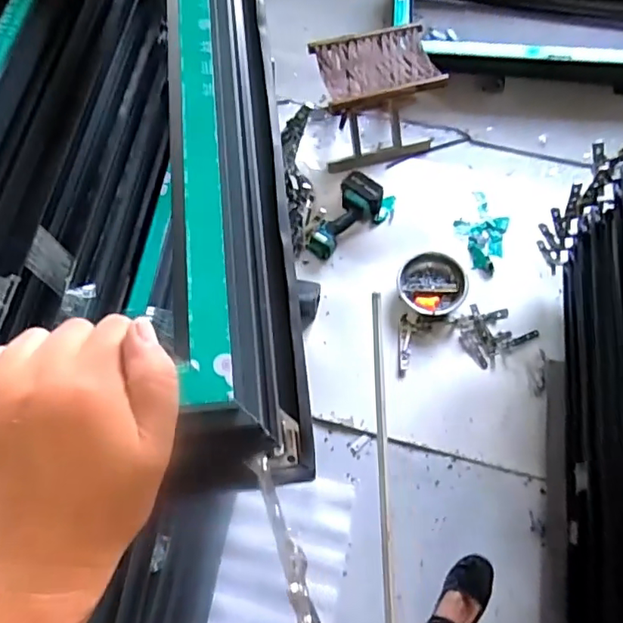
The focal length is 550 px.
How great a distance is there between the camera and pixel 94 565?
238 millimetres

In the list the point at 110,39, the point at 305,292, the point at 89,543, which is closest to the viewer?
the point at 89,543

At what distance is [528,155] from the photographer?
66.37 inches

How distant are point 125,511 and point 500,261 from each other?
1456 millimetres

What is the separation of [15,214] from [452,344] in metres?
1.19

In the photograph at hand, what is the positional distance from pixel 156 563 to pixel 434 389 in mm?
886

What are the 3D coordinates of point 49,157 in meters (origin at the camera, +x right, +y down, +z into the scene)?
(-0.228, -0.134, 0.477)

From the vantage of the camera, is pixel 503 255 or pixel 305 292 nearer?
pixel 305 292

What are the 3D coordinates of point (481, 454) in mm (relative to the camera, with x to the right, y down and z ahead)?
(422, 354, 1363)

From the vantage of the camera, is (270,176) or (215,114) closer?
(215,114)

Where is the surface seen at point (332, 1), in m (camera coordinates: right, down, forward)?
(0.069, -1.024, 1.815)

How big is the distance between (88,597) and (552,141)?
179.4 cm

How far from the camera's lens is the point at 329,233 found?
1509 millimetres

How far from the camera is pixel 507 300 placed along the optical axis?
4.939ft

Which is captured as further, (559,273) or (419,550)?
(559,273)

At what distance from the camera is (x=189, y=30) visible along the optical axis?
0.36 meters

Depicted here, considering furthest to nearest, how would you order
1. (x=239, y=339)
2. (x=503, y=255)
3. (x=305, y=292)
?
(x=503, y=255) → (x=305, y=292) → (x=239, y=339)

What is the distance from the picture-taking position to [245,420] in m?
0.27

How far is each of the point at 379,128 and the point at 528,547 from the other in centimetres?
121.4

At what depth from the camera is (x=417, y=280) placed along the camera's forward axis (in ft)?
4.92

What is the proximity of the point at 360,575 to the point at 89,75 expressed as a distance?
45.76 inches

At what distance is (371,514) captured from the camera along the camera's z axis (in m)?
1.30

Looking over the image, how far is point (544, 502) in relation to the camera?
4.285ft
